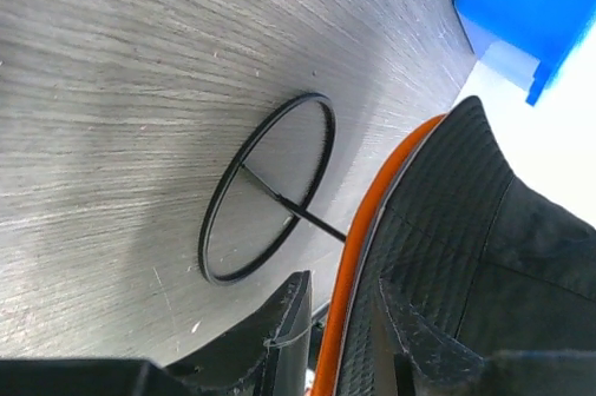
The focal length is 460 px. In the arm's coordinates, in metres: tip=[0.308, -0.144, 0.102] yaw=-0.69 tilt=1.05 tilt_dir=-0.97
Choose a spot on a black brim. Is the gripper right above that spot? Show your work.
Black brim: pixel (425, 242)
Where the gripper would land: (121, 154)
Offset right in the picture ≈ 0.055 m
Offset up in the picture ≈ -0.056 m
Picture right, in the arm's axes = (cos(yaw), sin(yaw)) = (cos(-0.69), sin(-0.69)) = (0.771, -0.637)
Picture up, in the arm's axes = (-sin(yaw), cos(yaw)) = (0.637, 0.771)
Move = offset right × picture right + offset up × picture up = 0.055 × (0.771, -0.637) + (-0.056) × (0.637, 0.771) = (0.007, -0.078) m
New position = tip + move = (0.308, -0.144) + (0.007, -0.078) = (0.315, -0.222) m
Length of the move = √(0.007² + (-0.078)²) = 0.078 m
Lined up (within 0.02 m)? 0.078 ≥ 0.02, so no
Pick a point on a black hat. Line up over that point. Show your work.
Black hat: pixel (499, 268)
Where the gripper would land: (121, 154)
Offset right in the picture ≈ 0.064 m
Offset up in the picture ≈ -0.062 m
Picture right, in the arm's axes = (cos(yaw), sin(yaw)) = (cos(-0.69), sin(-0.69)) = (0.771, -0.637)
Picture up, in the arm's axes = (-sin(yaw), cos(yaw)) = (0.637, 0.771)
Move = offset right × picture right + offset up × picture up = 0.064 × (0.771, -0.637) + (-0.062) × (0.637, 0.771) = (0.010, -0.089) m
New position = tip + move = (0.308, -0.144) + (0.010, -0.089) = (0.318, -0.233) m
Length of the move = √(0.010² + (-0.089)²) = 0.090 m
Already lined up (within 0.02 m)? 0.090 ≥ 0.02, so no
